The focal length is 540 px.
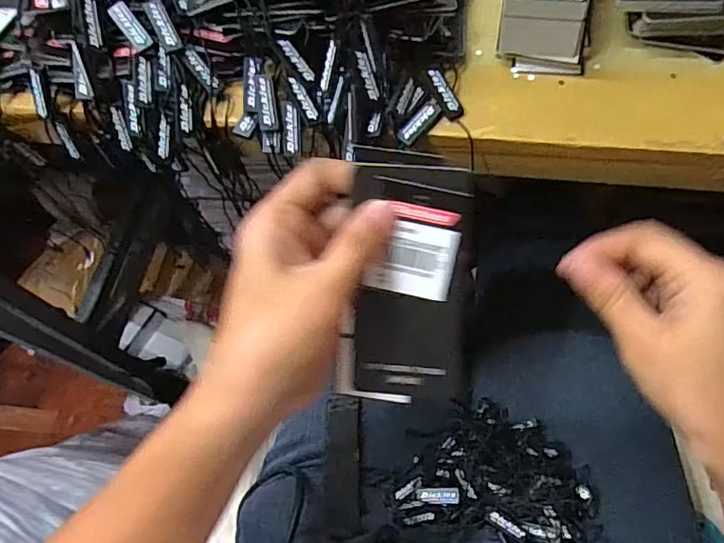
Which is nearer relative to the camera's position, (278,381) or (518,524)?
(278,381)

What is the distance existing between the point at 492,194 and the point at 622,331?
0.213m

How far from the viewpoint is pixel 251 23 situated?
10.64 inches

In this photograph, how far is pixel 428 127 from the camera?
0.888 ft

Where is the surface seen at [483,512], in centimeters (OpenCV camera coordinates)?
(7.7, 15.3, 33.7)

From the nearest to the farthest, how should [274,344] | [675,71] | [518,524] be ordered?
1. [274,344]
2. [675,71]
3. [518,524]

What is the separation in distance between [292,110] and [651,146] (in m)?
0.179

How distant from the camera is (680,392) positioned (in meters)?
0.210

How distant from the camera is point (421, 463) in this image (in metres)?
0.375

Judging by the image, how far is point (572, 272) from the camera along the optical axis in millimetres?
250

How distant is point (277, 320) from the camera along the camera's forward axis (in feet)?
0.676

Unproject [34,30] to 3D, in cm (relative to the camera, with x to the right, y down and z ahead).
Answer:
(-17.5, -12.9, 30.7)

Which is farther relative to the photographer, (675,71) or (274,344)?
(675,71)

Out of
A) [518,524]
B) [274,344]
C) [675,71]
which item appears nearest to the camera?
[274,344]

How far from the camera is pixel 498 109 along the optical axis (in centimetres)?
27.3

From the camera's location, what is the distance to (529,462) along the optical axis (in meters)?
0.348

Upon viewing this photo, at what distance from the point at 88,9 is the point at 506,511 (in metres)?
0.367

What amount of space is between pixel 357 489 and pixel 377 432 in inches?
1.54

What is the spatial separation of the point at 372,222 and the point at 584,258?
0.103 meters

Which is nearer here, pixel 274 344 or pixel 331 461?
pixel 274 344

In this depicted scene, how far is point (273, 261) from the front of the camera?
8.47 inches

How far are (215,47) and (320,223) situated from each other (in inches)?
5.33

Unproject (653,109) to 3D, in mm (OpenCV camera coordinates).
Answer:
(146, -81, 260)
